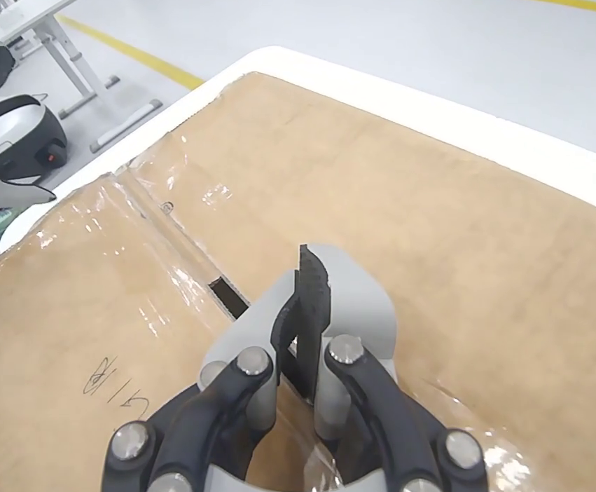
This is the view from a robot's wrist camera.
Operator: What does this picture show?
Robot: A robot gripper is held over a brown cardboard surface with clear tape on it, lying on a white table in a room with a pale floor.
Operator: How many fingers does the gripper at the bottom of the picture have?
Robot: Two fingers
Operator: How far is the surface at (564, 136) to the glossy tape at (183, 244)? Answer in a sentence.
Robot: I'd say 55.7 in.
Operator: What depth would a depth sensor at the camera report for the glossy tape at (183, 244)? Tell me briefly.
Robot: About 6.9 in.
Operator: what depth is the surface at (241, 73) at
Answer in a sentence.
Robot: I'd estimate 24.5 in.
